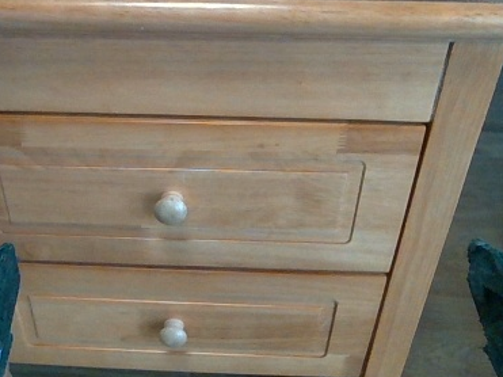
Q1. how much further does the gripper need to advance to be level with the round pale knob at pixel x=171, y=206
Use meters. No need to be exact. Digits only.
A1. 0.25

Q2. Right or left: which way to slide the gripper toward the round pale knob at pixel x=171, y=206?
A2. left

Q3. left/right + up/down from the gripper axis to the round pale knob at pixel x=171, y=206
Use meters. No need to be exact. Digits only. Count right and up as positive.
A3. [-0.02, -0.18]

